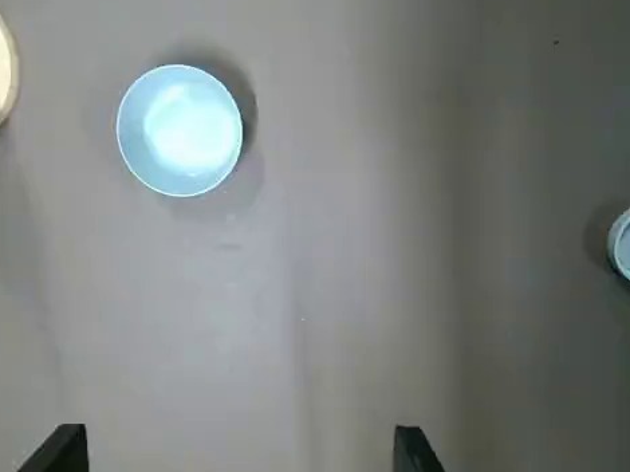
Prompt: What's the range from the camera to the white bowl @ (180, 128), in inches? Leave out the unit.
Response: 20.3

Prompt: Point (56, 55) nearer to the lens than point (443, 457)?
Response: Yes.

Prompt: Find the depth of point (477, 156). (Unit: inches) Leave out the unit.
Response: 20.6

